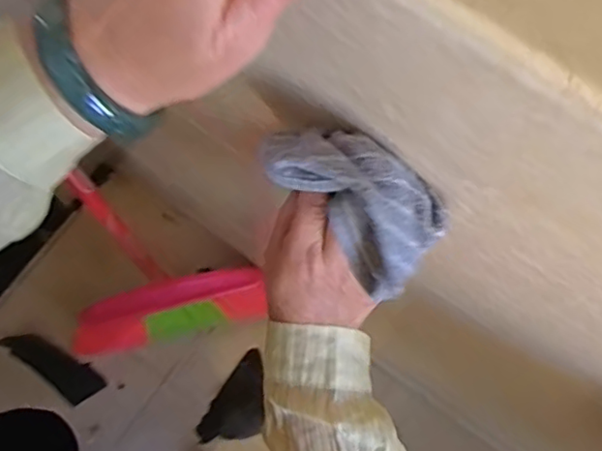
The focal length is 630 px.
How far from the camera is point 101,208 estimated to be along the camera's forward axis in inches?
27.94

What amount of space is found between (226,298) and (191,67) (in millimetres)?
794

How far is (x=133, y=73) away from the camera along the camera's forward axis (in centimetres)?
23.1

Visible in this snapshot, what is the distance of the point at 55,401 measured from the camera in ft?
3.187

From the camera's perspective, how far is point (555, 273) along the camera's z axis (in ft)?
1.066

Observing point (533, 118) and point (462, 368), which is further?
point (462, 368)

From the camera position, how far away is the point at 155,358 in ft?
3.252

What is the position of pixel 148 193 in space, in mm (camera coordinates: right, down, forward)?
(-257, -55, 1062)

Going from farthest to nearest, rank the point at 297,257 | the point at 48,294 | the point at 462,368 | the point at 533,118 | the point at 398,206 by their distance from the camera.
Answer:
1. the point at 48,294
2. the point at 462,368
3. the point at 297,257
4. the point at 398,206
5. the point at 533,118

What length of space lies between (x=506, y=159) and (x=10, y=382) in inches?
36.39

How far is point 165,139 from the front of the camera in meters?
1.024

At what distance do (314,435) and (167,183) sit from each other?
2.414 ft

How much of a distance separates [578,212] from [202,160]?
2.769 feet

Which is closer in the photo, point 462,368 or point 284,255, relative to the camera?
point 284,255

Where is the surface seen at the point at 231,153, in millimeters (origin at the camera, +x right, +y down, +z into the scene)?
(-116, -121, 1058)

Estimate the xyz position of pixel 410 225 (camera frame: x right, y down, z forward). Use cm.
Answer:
(5.4, 0.0, 31.2)

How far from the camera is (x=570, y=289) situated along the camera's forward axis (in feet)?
1.089

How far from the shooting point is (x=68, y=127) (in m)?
0.257

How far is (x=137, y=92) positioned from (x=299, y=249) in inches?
6.12

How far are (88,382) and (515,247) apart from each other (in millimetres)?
820

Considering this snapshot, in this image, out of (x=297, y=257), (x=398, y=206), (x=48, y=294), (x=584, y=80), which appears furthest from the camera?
(x=48, y=294)

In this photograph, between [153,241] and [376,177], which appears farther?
[153,241]

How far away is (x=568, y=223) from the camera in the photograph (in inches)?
10.96
